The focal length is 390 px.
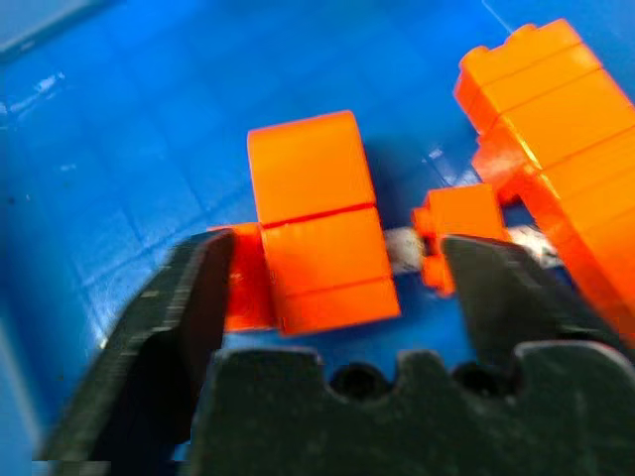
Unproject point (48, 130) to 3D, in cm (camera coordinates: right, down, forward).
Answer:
(-9.9, -4.0, 14.5)

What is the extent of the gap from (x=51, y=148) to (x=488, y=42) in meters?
0.164

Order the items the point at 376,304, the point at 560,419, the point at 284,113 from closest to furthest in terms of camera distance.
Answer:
the point at 560,419
the point at 376,304
the point at 284,113

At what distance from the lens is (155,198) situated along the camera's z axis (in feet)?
0.436

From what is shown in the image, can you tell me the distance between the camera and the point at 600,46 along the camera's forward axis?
0.437 feet

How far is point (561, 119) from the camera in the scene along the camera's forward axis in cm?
10.0

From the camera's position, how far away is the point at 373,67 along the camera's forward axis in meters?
0.141

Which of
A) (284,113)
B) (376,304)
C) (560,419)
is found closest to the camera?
(560,419)

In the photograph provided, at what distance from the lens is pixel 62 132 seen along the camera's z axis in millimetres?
144

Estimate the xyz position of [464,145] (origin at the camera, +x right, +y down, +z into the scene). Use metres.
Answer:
(0.051, -0.031, 0.129)

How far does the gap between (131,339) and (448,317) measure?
0.086 meters

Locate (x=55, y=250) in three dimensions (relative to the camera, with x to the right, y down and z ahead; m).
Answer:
(-0.086, 0.004, 0.130)

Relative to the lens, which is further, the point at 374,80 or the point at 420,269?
the point at 374,80

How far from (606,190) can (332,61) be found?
97 millimetres

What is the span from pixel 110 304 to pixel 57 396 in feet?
0.097

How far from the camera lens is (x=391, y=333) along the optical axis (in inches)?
4.46

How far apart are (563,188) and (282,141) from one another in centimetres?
7.2

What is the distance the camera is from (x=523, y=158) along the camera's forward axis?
0.100m

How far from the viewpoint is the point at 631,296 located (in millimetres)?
85

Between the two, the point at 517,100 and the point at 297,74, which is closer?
the point at 517,100

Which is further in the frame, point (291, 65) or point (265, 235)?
point (291, 65)

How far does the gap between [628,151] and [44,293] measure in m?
0.173

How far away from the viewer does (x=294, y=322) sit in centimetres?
9.5
